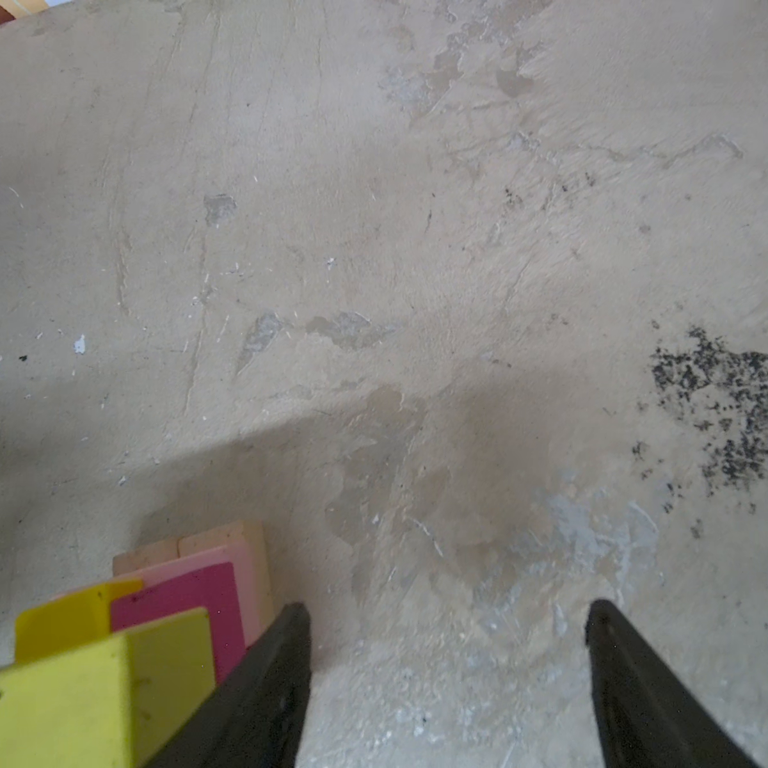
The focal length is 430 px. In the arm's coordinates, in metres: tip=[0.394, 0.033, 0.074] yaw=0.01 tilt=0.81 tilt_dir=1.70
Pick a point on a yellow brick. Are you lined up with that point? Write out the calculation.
Yellow brick: at (69, 622)
Going straight down, the gripper lands at: (462, 595)
Offset right in the picture ≈ -0.107 m
Offset up in the picture ≈ -0.003 m
Picture right, in the arm's axes = (cos(yaw), sin(yaw)) = (cos(0.01), sin(0.01)) = (1.000, 0.010)
Picture up, in the arm's axes = (-sin(yaw), cos(yaw)) = (-0.010, 1.000)
Move = offset right × picture right + offset up × picture up = -0.107 × (1.000, 0.010) + (-0.003) × (-0.010, 1.000) = (-0.107, -0.004) m
New position = tip + move = (0.394, 0.033) + (-0.107, -0.004) = (0.287, 0.029) m
Length of the move = √((-0.107)² + (-0.004)²) = 0.107 m
Lined up (within 0.02 m)? 0.107 ≥ 0.02, so no
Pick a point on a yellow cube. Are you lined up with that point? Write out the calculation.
Yellow cube: at (90, 708)
Going straight down, the gripper lands at: (462, 595)
Offset right in the picture ≈ -0.069 m
Offset up in the picture ≈ -0.012 m
Picture right, in the arm's axes = (cos(yaw), sin(yaw)) = (cos(0.01), sin(0.01)) = (1.000, 0.010)
Picture up, in the arm's axes = (-sin(yaw), cos(yaw)) = (-0.010, 1.000)
Move = offset right × picture right + offset up × picture up = -0.069 × (1.000, 0.010) + (-0.012) × (-0.010, 1.000) = (-0.069, -0.013) m
New position = tip + move = (0.394, 0.033) + (-0.069, -0.013) = (0.325, 0.020) m
Length of the move = √((-0.069)² + (-0.013)²) = 0.070 m
Lined up (within 0.02 m)? 0.070 ≥ 0.02, so no
